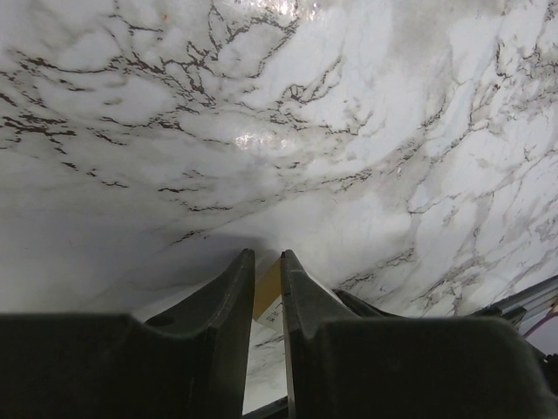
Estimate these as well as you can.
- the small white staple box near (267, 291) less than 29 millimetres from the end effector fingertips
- Yes
